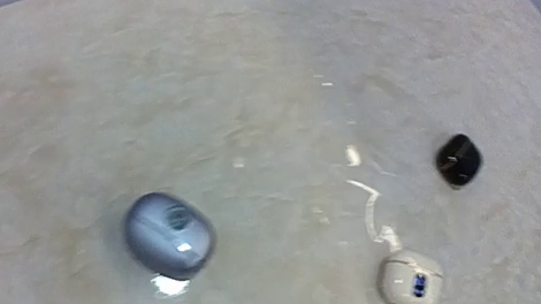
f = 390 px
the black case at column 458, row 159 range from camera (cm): 32.4
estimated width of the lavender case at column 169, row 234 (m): 0.062
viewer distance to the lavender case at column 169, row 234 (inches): 9.9
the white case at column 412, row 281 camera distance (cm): 29.2
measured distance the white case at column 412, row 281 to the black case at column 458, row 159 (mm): 127
